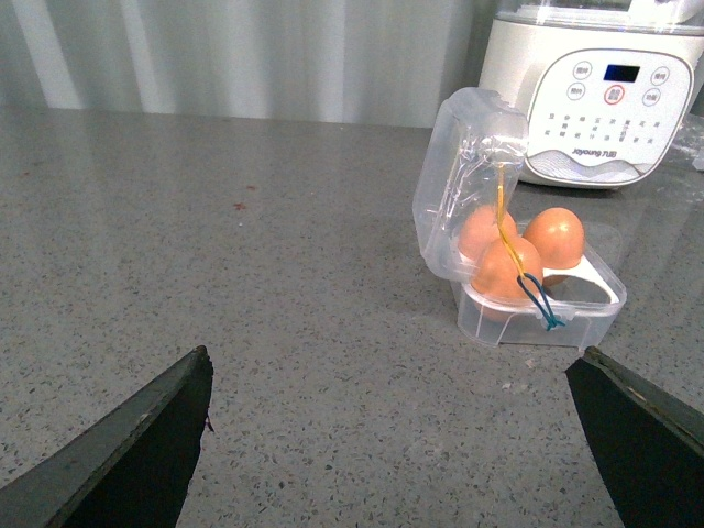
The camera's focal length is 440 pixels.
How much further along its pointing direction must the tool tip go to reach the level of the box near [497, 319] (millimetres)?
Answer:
Roughly 134 millimetres.
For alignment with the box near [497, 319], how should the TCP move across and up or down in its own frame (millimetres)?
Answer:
The gripper should go 78 millimetres to the right and 87 millimetres down.
